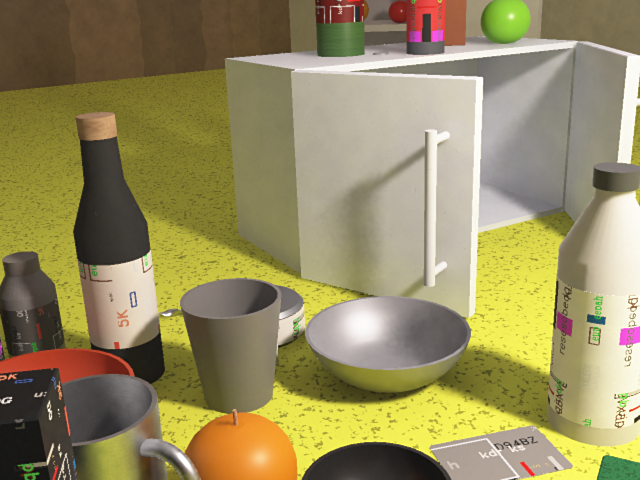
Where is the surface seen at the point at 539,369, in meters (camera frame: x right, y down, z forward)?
(0.190, 0.112, 0.635)

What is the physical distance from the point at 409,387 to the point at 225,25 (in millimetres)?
2760

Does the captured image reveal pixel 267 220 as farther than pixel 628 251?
Yes

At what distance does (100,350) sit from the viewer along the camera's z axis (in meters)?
0.620

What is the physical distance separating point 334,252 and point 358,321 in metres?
0.141

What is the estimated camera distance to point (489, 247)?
928 millimetres

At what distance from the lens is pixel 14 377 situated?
300 millimetres

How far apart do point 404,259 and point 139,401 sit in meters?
0.363

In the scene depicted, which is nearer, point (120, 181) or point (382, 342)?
point (120, 181)

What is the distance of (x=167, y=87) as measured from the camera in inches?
102.61

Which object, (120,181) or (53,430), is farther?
(120,181)

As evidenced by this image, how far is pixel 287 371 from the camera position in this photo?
0.649 meters

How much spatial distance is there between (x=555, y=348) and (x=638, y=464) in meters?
0.105

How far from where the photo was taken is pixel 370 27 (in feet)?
6.705

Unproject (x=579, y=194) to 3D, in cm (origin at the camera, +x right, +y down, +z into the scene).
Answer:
(34.5, -6.0, 97.5)

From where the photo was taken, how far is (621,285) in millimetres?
487

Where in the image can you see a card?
(501,456)

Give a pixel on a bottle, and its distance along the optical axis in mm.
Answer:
[29,306], 647 mm

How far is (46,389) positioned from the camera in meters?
0.290
